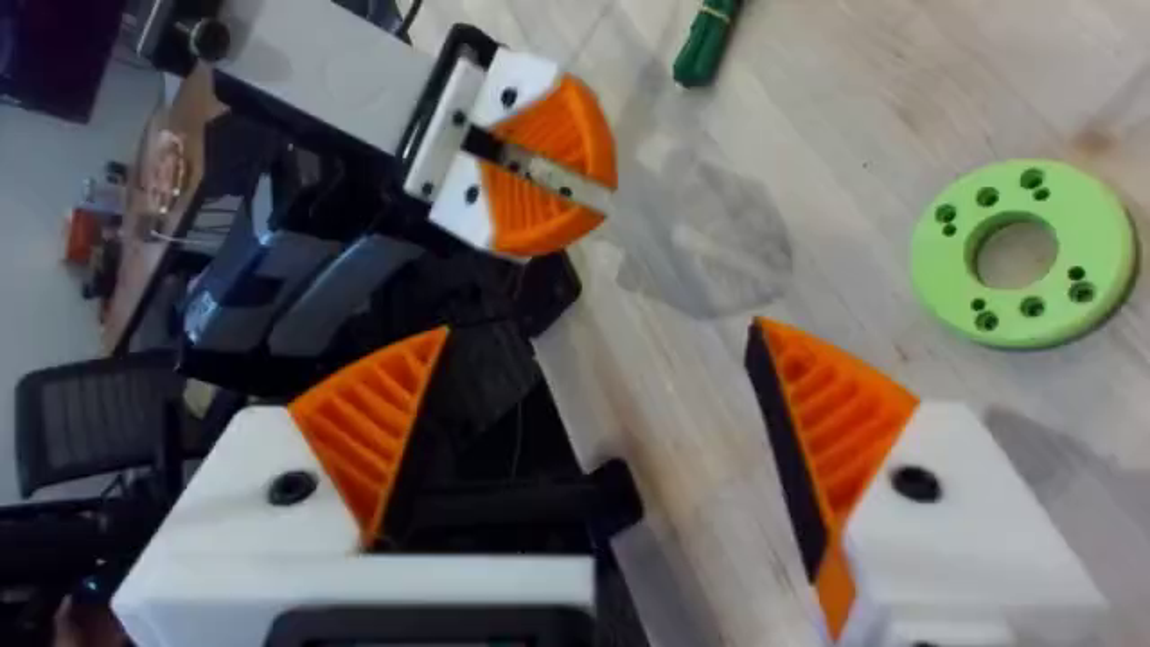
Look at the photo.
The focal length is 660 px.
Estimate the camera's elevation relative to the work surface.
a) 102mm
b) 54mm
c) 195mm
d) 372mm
d

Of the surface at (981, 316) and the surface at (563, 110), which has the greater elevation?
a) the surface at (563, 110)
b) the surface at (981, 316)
a

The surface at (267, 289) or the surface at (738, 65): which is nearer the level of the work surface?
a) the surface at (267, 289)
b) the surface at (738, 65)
b

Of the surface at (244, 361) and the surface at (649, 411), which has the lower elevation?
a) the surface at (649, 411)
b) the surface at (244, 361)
a

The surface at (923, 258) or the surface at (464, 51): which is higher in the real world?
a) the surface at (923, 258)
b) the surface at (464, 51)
b

